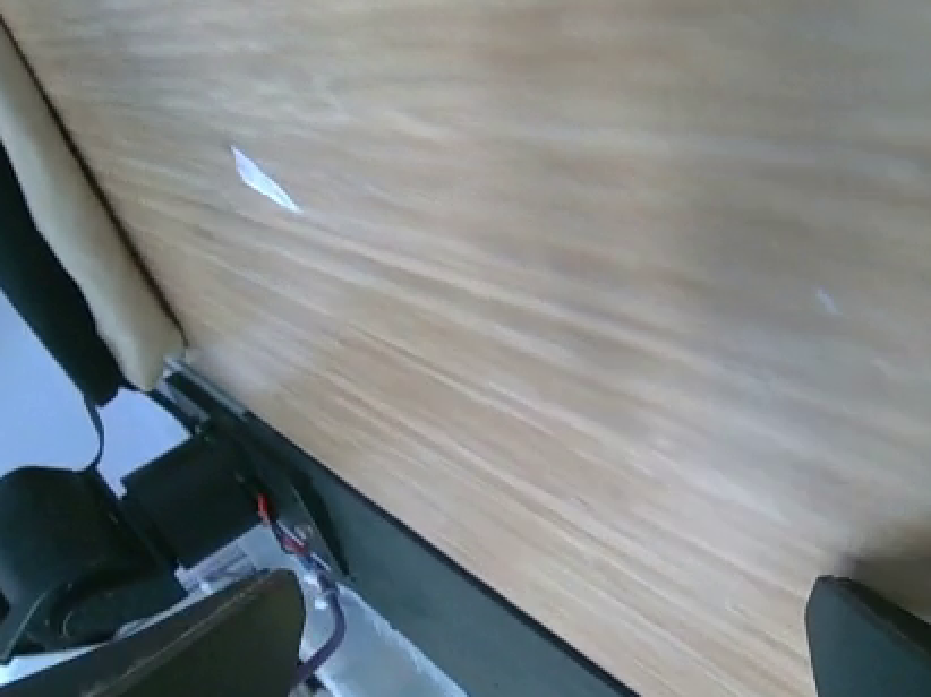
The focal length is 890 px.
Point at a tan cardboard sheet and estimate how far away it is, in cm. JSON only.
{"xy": [46, 186], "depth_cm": 41.4}
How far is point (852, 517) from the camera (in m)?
0.137
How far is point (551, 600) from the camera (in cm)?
27.0
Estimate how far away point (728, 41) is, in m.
0.104
